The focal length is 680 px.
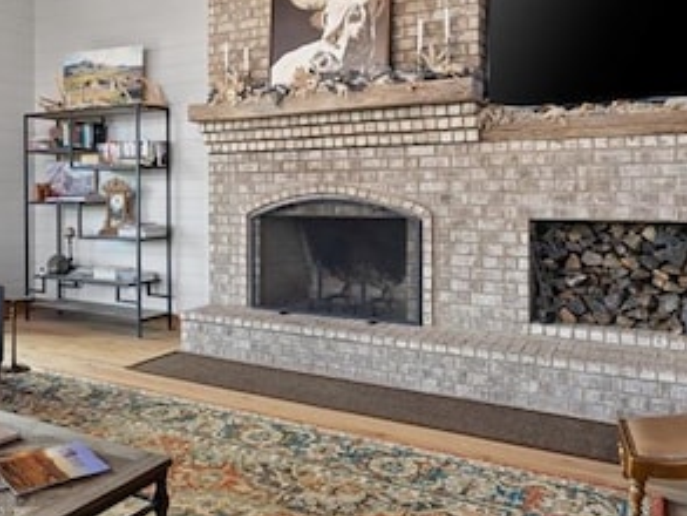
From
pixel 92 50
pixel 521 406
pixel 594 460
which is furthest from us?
pixel 92 50

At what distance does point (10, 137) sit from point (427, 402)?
15.2 feet

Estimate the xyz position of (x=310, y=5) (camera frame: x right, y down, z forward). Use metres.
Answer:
(-0.24, -1.80, 4.77)

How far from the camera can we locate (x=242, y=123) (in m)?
4.87

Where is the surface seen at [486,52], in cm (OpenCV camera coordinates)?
(87, -130, 447)

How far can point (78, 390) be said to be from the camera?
388 cm

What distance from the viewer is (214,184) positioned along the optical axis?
522 cm

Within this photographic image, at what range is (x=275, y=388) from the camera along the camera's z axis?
4.19m

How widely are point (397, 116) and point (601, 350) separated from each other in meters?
1.76

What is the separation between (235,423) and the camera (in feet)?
11.5

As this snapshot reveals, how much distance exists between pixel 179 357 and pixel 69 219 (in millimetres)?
2388

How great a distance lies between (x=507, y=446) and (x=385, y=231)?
70.0 inches

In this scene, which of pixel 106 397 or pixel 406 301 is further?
pixel 406 301

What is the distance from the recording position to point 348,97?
444cm

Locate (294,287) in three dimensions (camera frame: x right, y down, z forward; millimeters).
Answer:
(-395, 209, 5179)

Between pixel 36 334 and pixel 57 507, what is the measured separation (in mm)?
4106

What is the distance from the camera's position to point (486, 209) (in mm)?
4452

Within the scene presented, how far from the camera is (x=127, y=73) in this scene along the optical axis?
5.70m

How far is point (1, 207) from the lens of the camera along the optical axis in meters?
6.09

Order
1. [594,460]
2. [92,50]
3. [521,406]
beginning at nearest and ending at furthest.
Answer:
[594,460] < [521,406] < [92,50]

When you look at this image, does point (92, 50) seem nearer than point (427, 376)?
No

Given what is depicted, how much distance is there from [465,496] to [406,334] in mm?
1583
